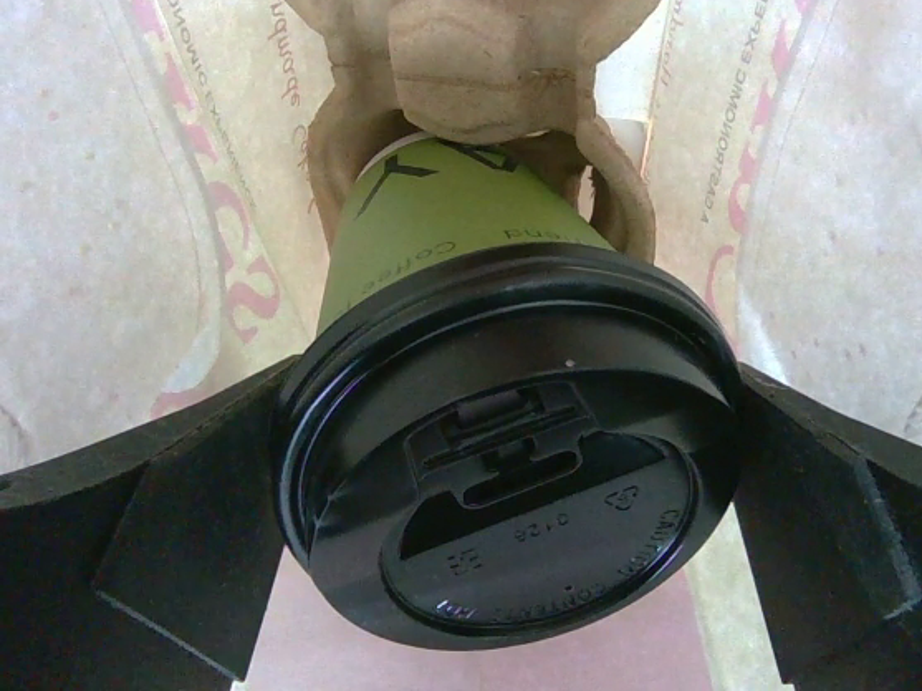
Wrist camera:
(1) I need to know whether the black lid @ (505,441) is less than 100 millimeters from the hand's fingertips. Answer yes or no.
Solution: Yes.
